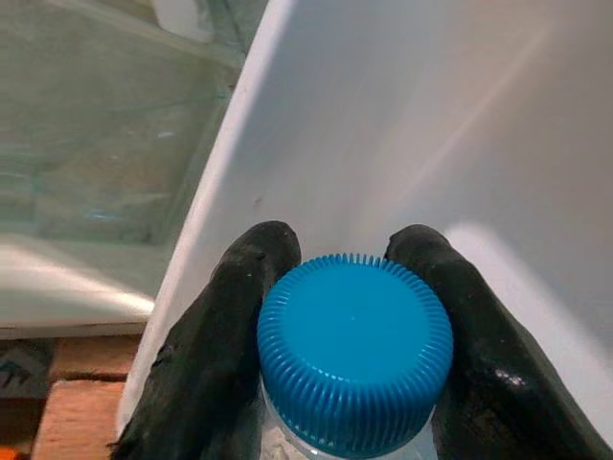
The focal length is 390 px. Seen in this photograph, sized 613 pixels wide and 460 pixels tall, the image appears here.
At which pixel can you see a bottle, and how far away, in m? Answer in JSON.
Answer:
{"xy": [354, 351], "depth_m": 0.060}

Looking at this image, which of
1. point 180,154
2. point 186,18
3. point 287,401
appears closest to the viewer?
point 287,401

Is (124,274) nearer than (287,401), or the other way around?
(287,401)

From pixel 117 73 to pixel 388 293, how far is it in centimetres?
27.9

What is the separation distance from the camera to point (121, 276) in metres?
0.37

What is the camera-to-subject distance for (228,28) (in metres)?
0.26

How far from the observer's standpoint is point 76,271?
350 mm

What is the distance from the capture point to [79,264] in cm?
35.5

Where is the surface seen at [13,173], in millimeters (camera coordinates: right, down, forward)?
(-240, -43, 318)

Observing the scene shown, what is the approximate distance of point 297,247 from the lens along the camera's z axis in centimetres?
9.6

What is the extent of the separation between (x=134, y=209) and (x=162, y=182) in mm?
46

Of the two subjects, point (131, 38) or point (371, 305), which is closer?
point (371, 305)

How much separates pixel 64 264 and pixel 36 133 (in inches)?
4.70

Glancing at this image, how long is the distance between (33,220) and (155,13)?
230mm

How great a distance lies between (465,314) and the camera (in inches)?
2.53

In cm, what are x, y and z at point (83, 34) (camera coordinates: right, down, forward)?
(-14.2, -12.3, 24.6)

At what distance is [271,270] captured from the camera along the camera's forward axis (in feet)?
0.25

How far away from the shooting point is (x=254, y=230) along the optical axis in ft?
0.29
